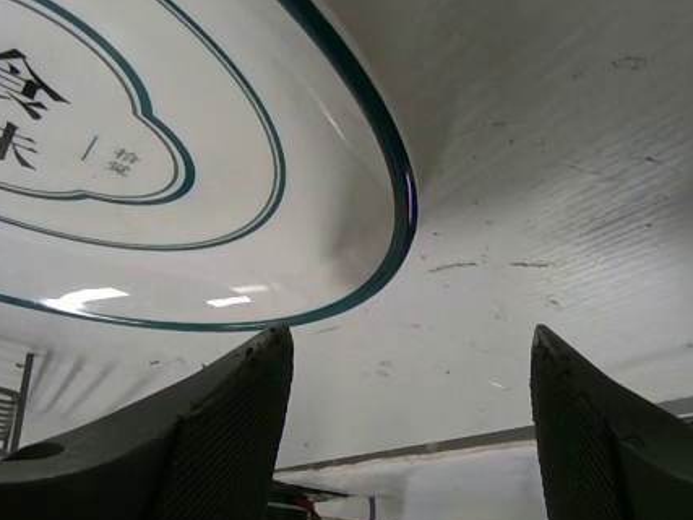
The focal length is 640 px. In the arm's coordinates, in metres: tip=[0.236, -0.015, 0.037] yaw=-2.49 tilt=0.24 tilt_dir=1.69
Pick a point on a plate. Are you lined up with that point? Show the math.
Plate: pixel (161, 147)
Spot straight below the gripper: (428, 223)
Gap right in the image ≈ -0.057 m
Gap up in the image ≈ 0.031 m
Image right, in the arm's axes = (cos(yaw), sin(yaw)) = (cos(-2.49), sin(-2.49)) = (-0.795, -0.606)
Image up, in the arm's axes = (-sin(yaw), cos(yaw)) = (0.606, -0.795)
Move = gap right × image right + gap up × image up = -0.057 × (-0.795, -0.606) + 0.031 × (0.606, -0.795) = (0.064, 0.010) m
Goal = tip + move = (0.236, -0.015) + (0.064, 0.010) = (0.300, -0.005) m
Length of the move = √(0.064² + 0.010²) = 0.065 m
Lined up (within 0.02 m)? 0.065 ≥ 0.02, so no
